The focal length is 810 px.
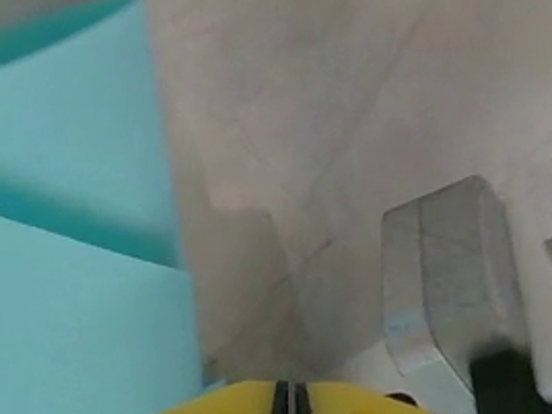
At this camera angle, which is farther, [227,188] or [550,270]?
[227,188]

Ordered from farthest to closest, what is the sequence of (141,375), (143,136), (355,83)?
(355,83)
(141,375)
(143,136)

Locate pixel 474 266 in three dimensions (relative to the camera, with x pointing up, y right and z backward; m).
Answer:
(-0.011, 0.036, -0.147)

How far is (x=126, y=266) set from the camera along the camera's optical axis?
0.175 metres

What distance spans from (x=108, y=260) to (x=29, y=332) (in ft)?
0.068

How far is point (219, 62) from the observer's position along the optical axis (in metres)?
0.177

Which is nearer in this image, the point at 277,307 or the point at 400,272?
the point at 400,272

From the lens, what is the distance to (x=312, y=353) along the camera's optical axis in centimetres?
24.1

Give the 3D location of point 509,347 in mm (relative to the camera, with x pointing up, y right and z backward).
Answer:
(-23, 39, -137)

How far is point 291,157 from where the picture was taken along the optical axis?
205 mm

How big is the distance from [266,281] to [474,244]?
74mm

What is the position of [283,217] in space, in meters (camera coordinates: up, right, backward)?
(-0.002, 0.002, -0.210)

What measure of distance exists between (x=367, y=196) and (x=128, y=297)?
86 mm

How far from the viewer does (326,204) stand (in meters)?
0.223

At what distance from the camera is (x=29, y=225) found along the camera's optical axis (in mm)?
154

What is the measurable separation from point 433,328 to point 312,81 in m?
0.081

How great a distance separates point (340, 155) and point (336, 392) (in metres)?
0.140

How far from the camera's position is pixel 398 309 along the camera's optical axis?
0.149m

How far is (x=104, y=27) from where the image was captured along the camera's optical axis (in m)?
0.151

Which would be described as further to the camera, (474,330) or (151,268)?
(151,268)

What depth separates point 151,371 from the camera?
0.624 feet

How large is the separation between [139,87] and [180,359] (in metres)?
0.069

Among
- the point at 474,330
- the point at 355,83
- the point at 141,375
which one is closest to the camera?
the point at 474,330
